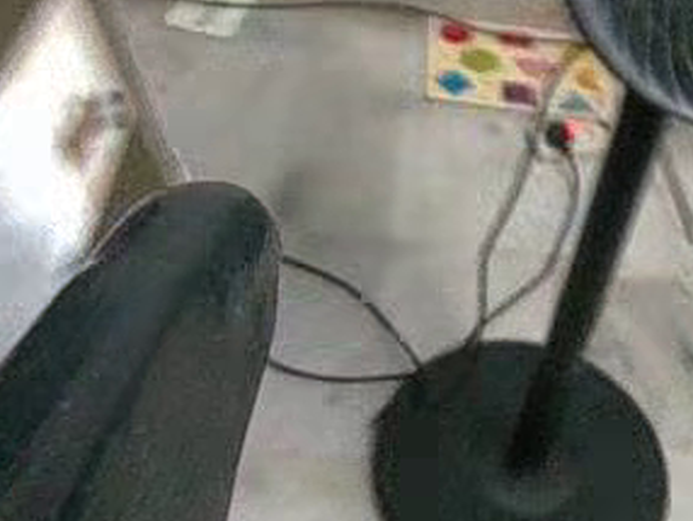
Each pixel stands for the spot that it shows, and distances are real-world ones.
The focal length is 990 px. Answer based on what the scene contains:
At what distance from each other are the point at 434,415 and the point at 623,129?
42.2 cm

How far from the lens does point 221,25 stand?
4.470 feet

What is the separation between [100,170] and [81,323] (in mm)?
253

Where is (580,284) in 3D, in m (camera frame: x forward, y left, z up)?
(0.758, -0.182, -0.020)

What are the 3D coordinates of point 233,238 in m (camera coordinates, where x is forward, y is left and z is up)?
(0.091, 0.010, 0.002)

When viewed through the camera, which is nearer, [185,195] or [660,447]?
[185,195]

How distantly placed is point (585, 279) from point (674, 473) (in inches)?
13.03

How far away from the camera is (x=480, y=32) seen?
1.417 meters

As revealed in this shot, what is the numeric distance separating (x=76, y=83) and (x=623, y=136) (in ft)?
1.414

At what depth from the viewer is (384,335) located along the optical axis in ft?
3.475

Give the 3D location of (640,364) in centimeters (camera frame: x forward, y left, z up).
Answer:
(105.5, -32.1, -11.6)

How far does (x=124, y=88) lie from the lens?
34.2 cm

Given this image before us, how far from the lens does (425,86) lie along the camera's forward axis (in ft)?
4.365

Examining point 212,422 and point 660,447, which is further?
point 660,447

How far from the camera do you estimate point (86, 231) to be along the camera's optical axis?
1.002ft

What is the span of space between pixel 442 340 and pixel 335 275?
141 mm

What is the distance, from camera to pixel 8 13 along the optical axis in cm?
27.6

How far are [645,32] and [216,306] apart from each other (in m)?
0.424

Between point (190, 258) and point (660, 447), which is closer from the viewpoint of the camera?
point (190, 258)

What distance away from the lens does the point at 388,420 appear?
3.195 feet

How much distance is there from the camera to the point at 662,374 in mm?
1046
